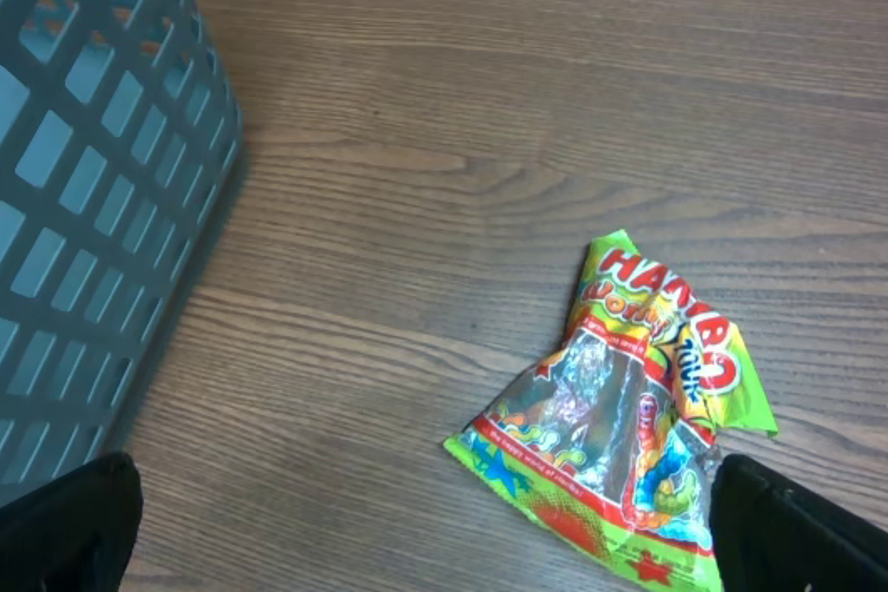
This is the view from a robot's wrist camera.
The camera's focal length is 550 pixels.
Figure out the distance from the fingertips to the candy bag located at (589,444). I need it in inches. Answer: 7.6
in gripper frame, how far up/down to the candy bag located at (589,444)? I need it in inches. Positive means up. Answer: -4.4
